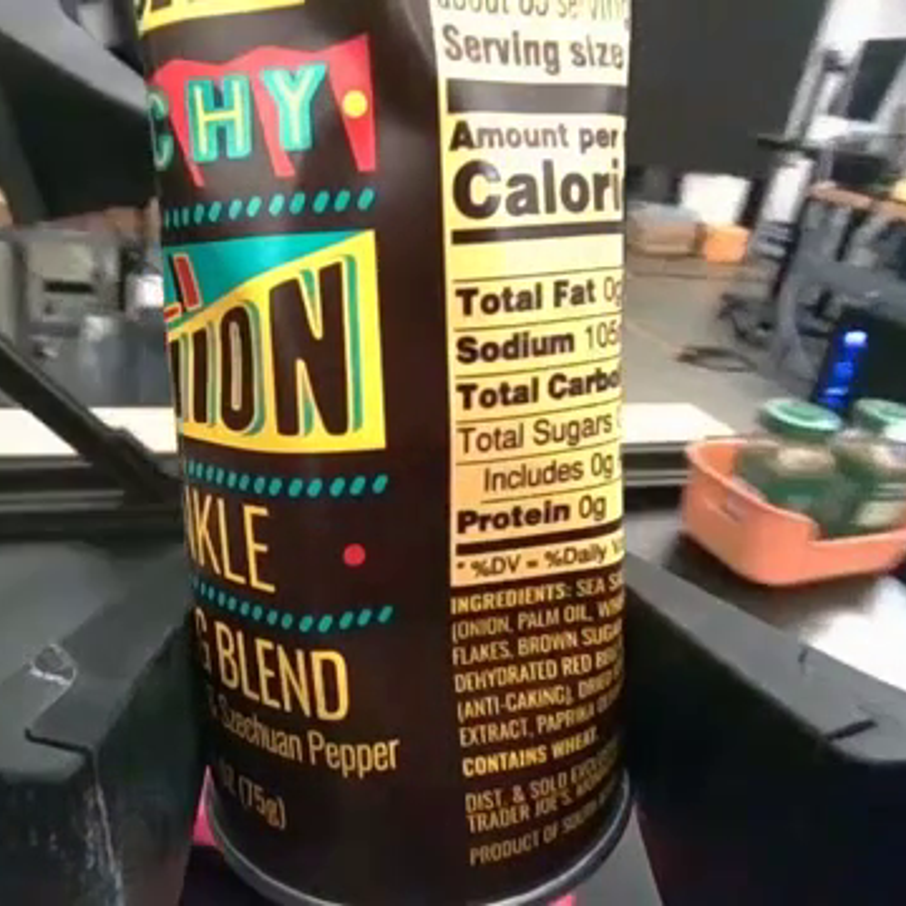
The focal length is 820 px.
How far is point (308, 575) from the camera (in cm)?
7.0
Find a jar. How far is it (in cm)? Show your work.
Pixel: (783, 456)
Endpoints: (768, 500), (815, 405)
Apparent size = √((815 - 768)² + (500 - 405)²) = 106 px
True size ≈ 6.9 cm
Depth = focal length × true size / apparent size = 820 × 6.9 / 106 = 53.4 cm
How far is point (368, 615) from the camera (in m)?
0.069
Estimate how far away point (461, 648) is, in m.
0.070
